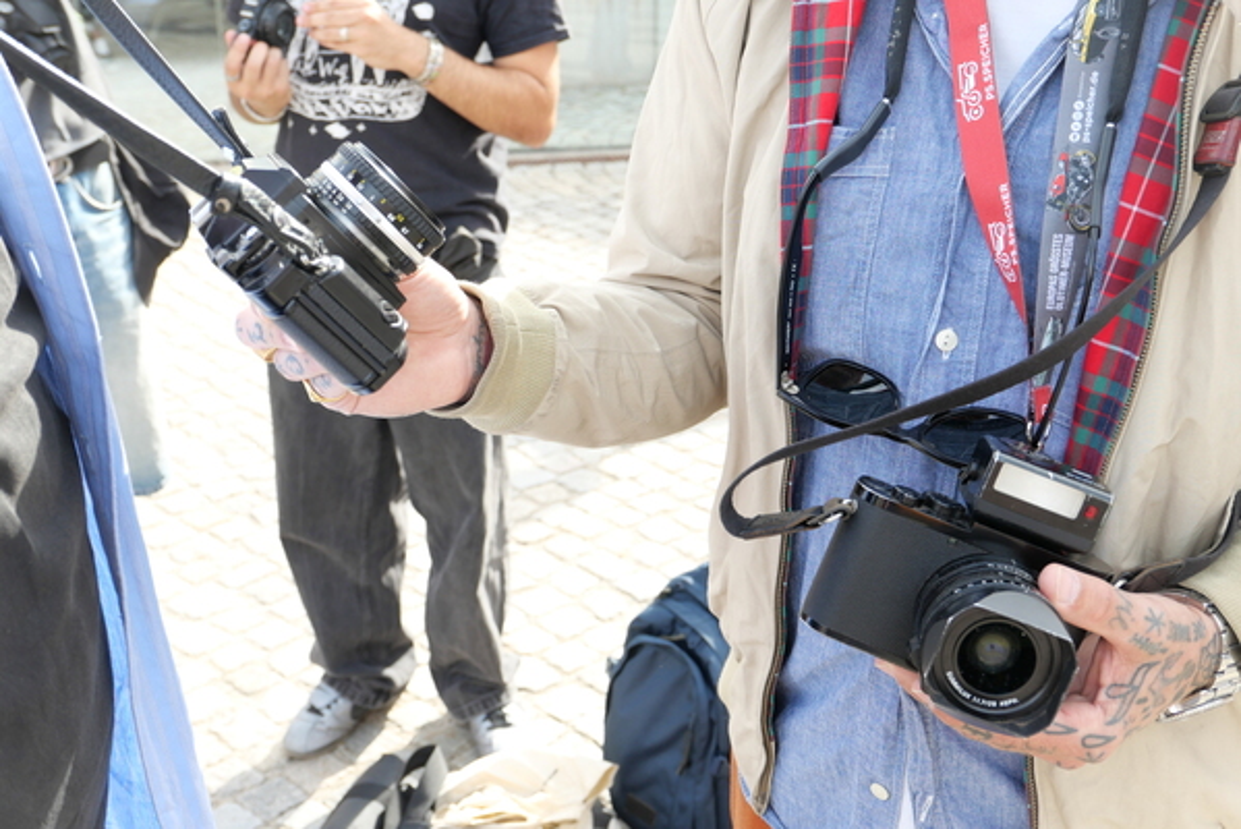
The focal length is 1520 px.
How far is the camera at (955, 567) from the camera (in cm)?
68.8
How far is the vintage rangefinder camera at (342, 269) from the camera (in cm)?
70.1
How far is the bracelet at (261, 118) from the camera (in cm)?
206.0
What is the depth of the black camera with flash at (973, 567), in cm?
68.8
